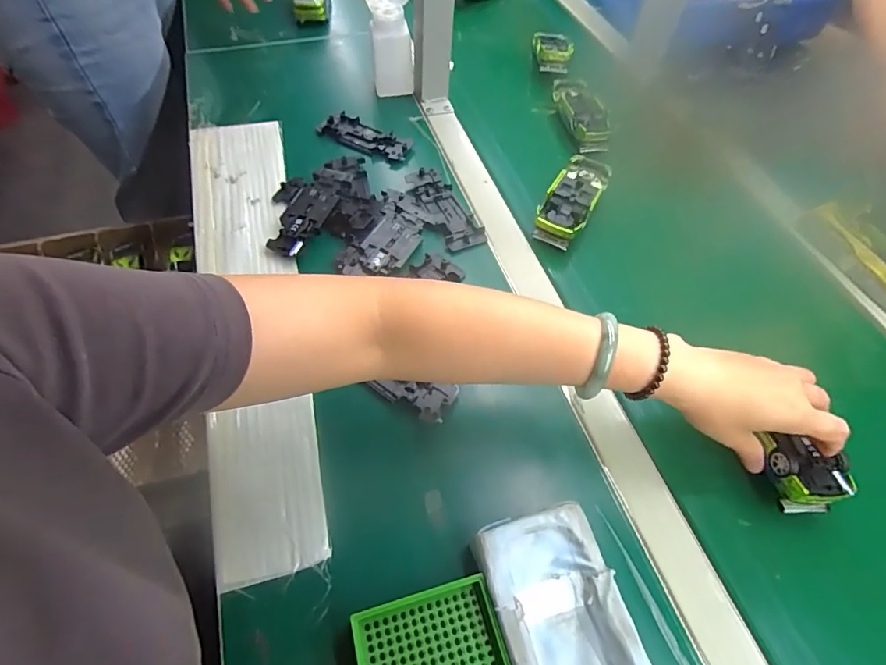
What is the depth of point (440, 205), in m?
0.548
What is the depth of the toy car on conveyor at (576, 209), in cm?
55.9
